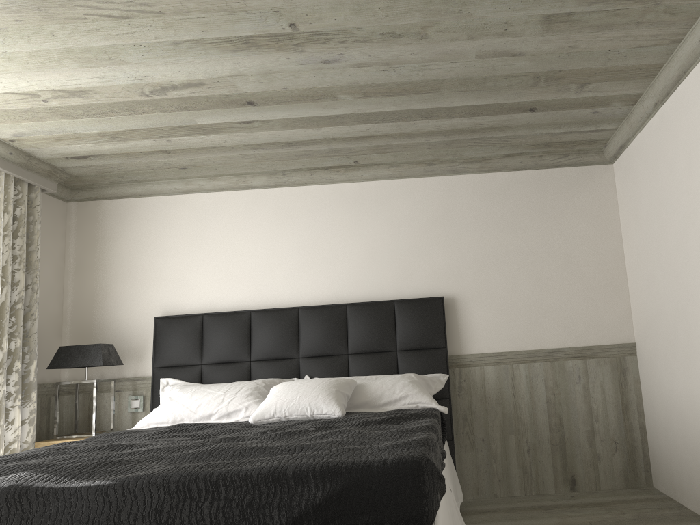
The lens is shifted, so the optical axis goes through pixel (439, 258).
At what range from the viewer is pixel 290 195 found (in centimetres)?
522

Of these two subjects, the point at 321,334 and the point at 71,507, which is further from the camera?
the point at 321,334

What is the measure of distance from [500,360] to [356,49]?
2.79 meters

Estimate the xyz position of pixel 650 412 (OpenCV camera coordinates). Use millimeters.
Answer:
(1661, 1218, 4710)

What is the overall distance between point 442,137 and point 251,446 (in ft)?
9.23

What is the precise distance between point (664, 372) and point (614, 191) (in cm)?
165

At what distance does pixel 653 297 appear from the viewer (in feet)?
14.6

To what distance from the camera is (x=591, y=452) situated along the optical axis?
4815 mm

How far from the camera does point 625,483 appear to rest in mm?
4772

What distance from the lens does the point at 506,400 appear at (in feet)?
16.1

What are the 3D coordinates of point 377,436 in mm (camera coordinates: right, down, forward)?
(-284, 808, 2704)

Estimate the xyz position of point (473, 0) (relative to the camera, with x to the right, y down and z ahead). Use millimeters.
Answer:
(163, -1233, 2858)

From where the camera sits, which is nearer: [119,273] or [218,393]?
[218,393]

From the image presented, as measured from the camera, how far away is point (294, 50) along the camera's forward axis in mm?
3198

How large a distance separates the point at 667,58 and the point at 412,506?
2.95 metres

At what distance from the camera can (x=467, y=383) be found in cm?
492

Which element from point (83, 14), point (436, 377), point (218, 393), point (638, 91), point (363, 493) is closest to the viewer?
point (363, 493)

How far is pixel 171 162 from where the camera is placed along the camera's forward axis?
4716mm

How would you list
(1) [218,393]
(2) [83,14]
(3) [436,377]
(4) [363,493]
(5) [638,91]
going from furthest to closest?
(3) [436,377], (1) [218,393], (5) [638,91], (2) [83,14], (4) [363,493]

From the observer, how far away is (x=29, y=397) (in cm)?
437

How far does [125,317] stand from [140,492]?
3448 millimetres

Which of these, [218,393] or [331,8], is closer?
[331,8]

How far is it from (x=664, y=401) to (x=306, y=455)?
305 centimetres
